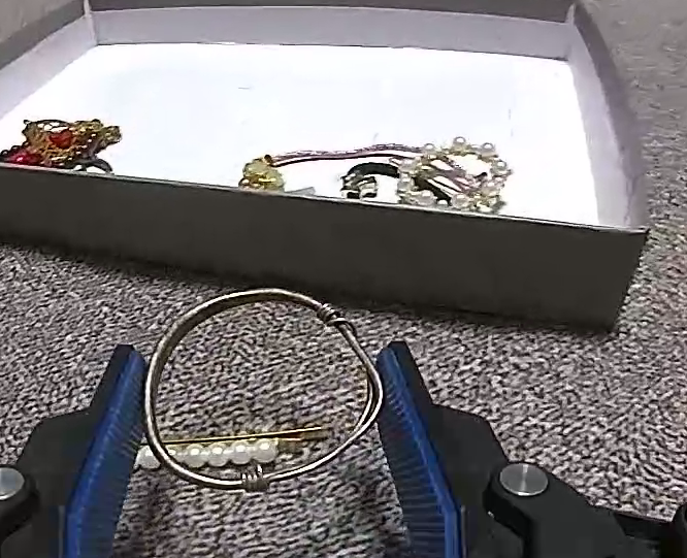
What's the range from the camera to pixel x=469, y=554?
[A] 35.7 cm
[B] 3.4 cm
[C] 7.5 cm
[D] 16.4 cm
[C] 7.5 cm
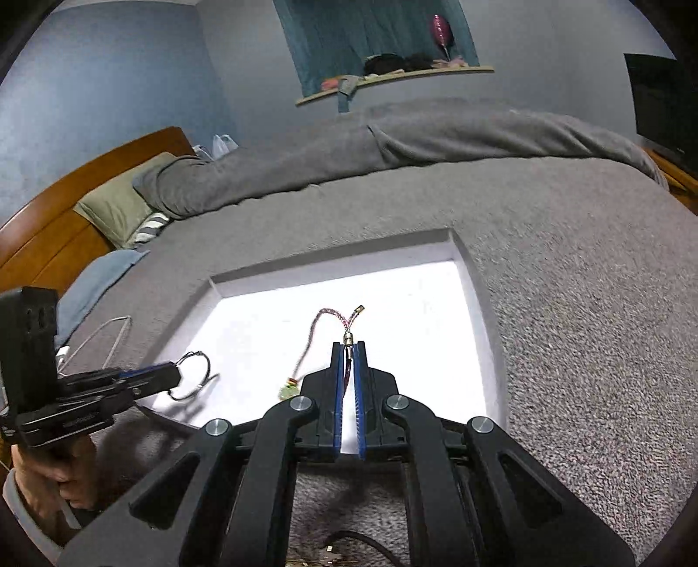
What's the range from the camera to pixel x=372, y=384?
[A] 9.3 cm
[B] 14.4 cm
[A] 9.3 cm
